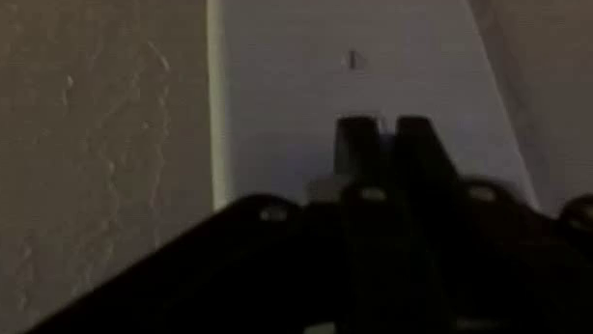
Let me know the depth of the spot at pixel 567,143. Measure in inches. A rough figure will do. It's about 8 in away.
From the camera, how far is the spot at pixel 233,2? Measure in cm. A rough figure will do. The depth is 21 cm.
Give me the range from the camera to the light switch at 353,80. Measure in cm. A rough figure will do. It's roughly 20 cm from the lens.
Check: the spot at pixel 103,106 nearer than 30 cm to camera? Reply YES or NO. YES.
